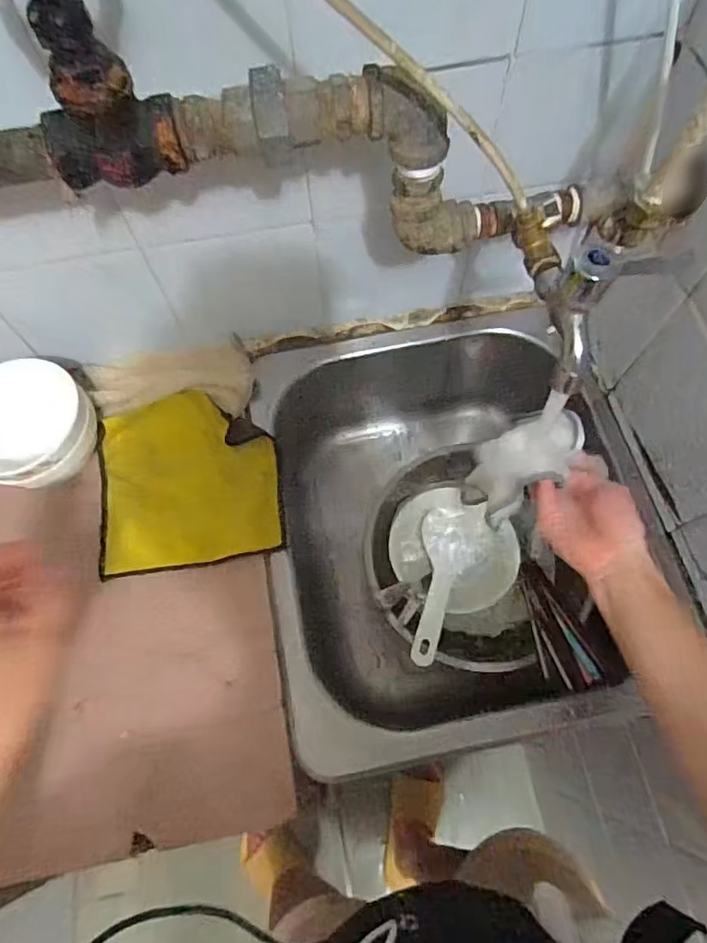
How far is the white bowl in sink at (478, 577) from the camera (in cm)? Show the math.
Opposite edges: (396, 513), (511, 589)
Physical span ≈ 14.2 cm
Span in the image = √((511 − 396)² + (589 − 513)²) = 138 px
Focal length ≈ 550 px
Distance from the camera = focal length × physical span / span in the image = 550 × 14.2 / 138 = 56.6 cm
